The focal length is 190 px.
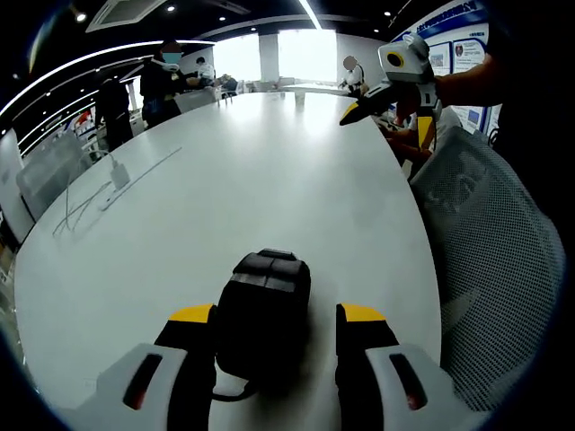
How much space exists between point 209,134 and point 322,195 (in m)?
0.484

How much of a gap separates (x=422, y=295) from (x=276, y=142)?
1.475ft

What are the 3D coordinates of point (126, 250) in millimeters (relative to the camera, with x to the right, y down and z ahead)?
(-231, 48, 205)

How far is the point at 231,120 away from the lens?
2.276ft

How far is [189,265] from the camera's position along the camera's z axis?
7.70 inches

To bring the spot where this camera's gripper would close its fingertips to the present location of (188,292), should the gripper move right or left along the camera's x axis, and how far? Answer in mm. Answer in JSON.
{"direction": "left", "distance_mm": 103}

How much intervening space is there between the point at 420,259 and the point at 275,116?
0.733 m

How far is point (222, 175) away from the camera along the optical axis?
0.341m

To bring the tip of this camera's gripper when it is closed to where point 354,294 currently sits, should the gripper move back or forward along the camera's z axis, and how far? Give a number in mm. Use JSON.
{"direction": "forward", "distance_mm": 53}

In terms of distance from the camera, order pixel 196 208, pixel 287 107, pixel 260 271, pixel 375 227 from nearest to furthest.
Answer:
1. pixel 260 271
2. pixel 375 227
3. pixel 196 208
4. pixel 287 107

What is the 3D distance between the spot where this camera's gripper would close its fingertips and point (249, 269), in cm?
4.7

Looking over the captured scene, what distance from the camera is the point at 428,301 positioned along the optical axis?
15.0 centimetres

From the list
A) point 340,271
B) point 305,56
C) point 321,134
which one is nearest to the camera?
point 340,271

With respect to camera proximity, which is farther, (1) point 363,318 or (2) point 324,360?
(2) point 324,360

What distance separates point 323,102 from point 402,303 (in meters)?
1.243

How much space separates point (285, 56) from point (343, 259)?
236.49 inches

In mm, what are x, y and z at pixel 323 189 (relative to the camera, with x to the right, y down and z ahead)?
(65, -46, 297)

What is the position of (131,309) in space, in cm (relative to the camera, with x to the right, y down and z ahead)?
(-17.2, 10.3, 14.5)

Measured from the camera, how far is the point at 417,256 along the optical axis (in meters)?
0.194

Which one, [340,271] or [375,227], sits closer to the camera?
[340,271]

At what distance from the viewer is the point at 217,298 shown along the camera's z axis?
6.62 inches

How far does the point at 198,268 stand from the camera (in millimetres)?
193

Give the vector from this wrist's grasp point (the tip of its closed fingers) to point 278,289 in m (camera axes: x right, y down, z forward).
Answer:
(-0.006, -0.027, -0.036)

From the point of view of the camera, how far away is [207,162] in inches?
15.32

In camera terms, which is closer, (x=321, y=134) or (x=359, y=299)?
(x=359, y=299)

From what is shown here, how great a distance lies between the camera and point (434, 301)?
148 mm

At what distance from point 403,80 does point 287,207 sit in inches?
10.85
